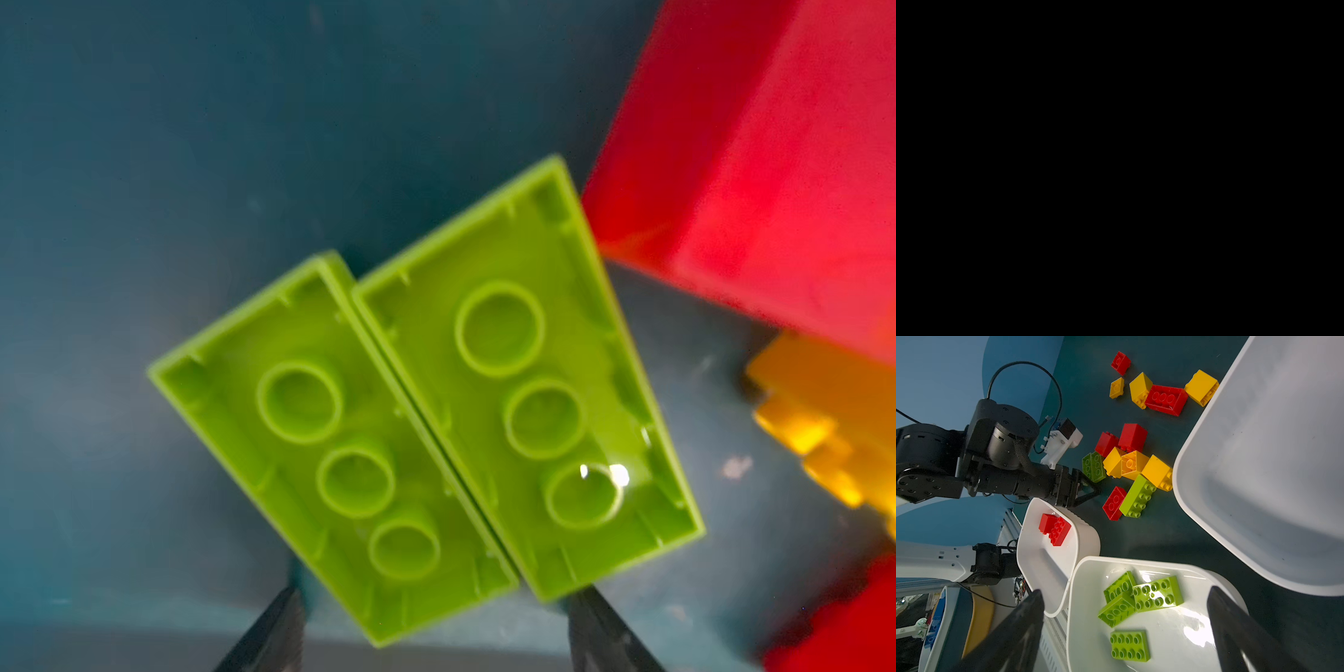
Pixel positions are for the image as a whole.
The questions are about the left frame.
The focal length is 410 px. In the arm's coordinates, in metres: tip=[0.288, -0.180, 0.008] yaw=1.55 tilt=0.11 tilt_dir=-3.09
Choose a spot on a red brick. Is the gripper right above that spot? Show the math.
Red brick: pixel (802, 155)
Spot straight below the gripper: (429, 590)
Gap right in the picture ≈ 0.035 m
Gap up in the picture ≈ 0.085 m
Picture right, in the arm's axes = (cos(yaw), sin(yaw)) = (cos(1.55), sin(1.55)) = (0.021, 1.000)
Picture up, in the arm's axes = (-sin(yaw), cos(yaw)) = (-1.000, 0.021)
Move = gap right × picture right + gap up × picture up = 0.035 × (0.021, 1.000) + 0.085 × (-1.000, 0.021) = (-0.084, 0.037) m
Goal = tip + move = (0.288, -0.180) + (-0.084, 0.037) = (0.204, -0.143) m
Length of the move = √((-0.084)² + 0.037²) = 0.092 m
Lined up (within 0.02 m)? 0.092 ≥ 0.02, so no
